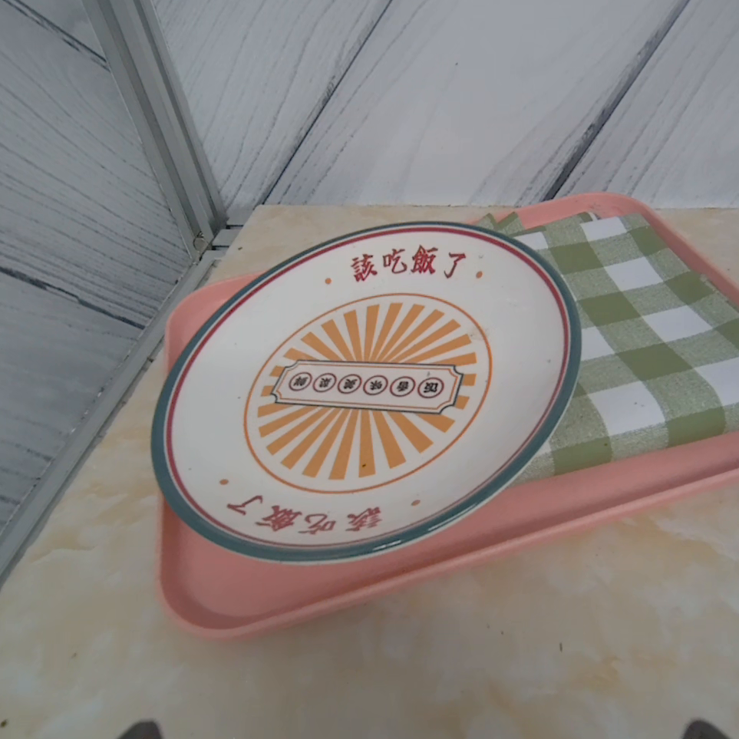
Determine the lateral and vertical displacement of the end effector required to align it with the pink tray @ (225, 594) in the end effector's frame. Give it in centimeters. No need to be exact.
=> Move the gripper 7 cm left and 5 cm down.
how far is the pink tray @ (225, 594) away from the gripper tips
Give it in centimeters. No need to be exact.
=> Around 13 cm, I'd say.
